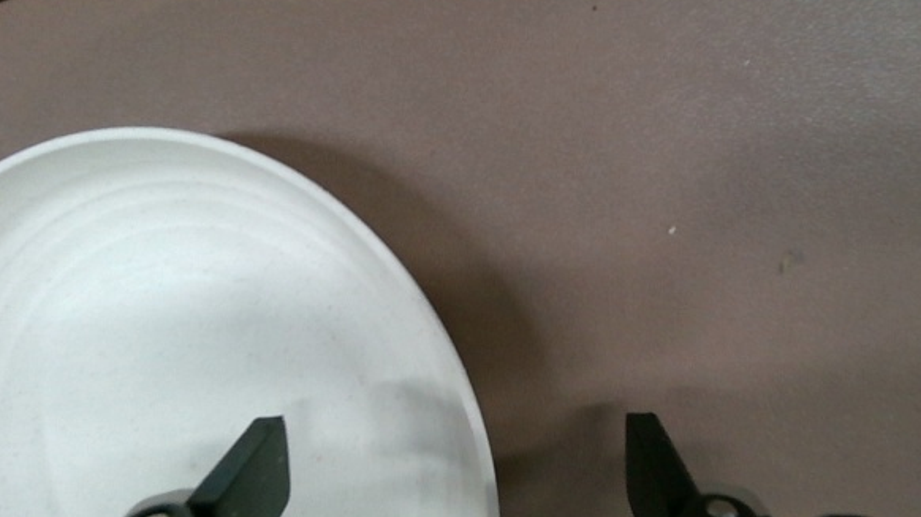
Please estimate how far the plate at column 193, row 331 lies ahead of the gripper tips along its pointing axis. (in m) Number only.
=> 0.022
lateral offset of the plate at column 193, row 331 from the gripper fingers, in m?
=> 0.080 left
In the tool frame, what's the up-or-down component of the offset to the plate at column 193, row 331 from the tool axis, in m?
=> 0.020 up
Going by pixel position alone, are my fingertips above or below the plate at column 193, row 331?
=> below
